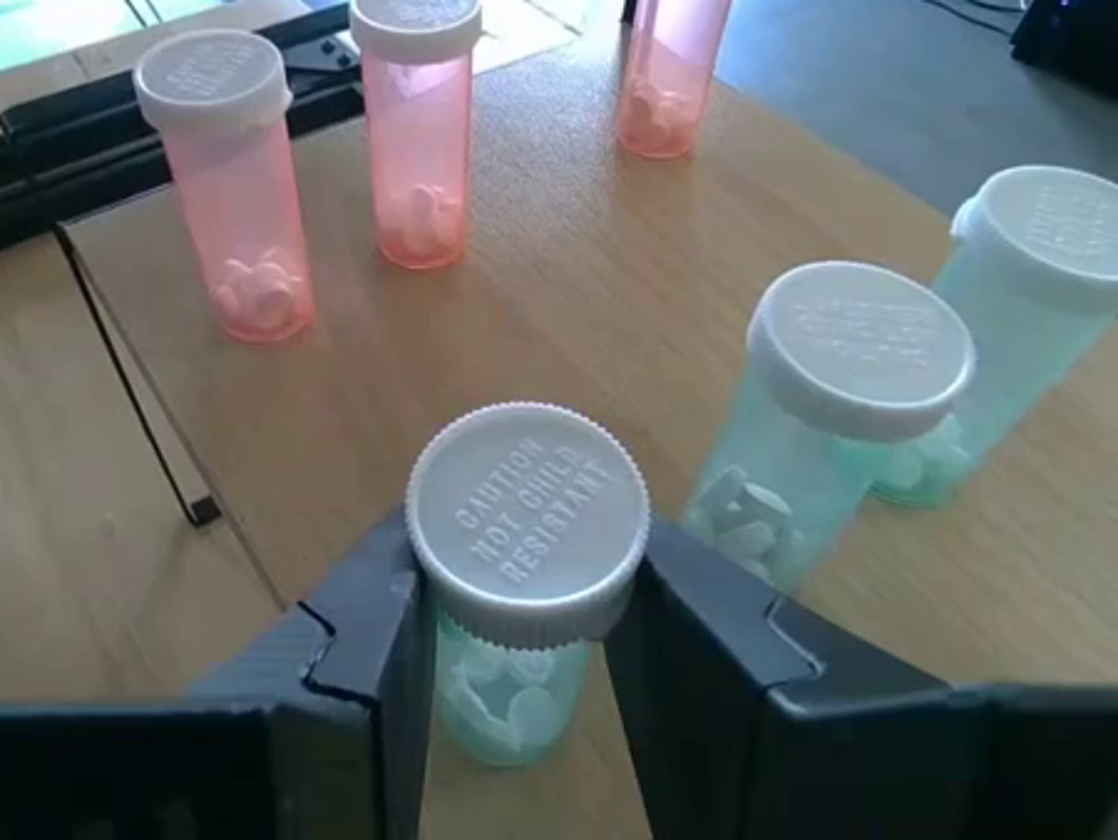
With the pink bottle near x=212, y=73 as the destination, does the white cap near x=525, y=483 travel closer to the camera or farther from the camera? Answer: farther
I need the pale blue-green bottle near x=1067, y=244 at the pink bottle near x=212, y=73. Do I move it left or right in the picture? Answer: left
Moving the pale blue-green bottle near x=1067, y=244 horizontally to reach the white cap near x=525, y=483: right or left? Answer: left
